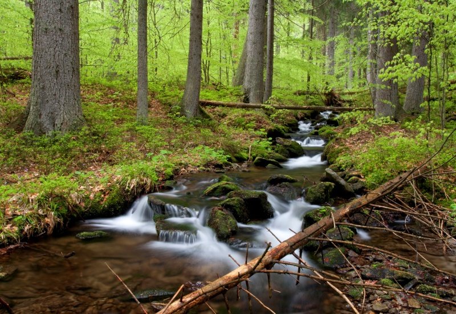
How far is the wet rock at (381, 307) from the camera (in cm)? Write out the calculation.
Edge pixels: (371, 304), (389, 309)
Actual size ≈ 20.9 cm
Size in the image = √((389 - 371)² + (309 - 304)²) = 19 px
Focal length ≈ 290 px
Depth = focal length · actual size / size in the image = 290 · 20.9 / 19 = 319.0 cm
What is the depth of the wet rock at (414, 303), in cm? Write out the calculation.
Edge pixels: (407, 303), (420, 303)
Actual size ≈ 15.1 cm
Size in the image = 420 - 407 = 13 px
Depth = focal length · actual size / size in the image = 290 · 15.1 / 13 = 336.8 cm
